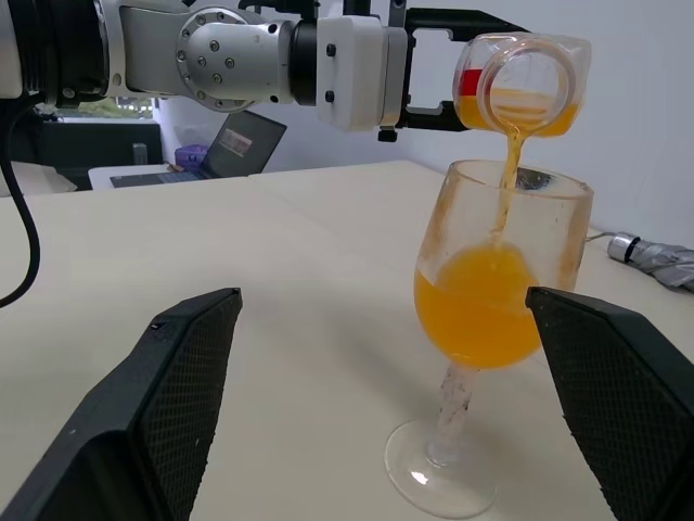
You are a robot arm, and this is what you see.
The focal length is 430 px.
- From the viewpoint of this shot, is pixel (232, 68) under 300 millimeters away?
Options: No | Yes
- Yes
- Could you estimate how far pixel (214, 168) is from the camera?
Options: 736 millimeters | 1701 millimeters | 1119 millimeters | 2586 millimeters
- 1119 millimeters
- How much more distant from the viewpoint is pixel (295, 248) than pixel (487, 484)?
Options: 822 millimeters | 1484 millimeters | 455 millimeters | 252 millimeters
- 252 millimeters
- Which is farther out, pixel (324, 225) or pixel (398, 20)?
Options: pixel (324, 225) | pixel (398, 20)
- pixel (324, 225)
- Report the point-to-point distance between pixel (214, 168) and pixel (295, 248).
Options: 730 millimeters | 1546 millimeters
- 730 millimeters
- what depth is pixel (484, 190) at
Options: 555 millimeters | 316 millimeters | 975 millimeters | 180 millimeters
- 180 millimeters
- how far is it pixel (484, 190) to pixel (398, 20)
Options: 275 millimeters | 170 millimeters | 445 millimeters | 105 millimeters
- 105 millimeters
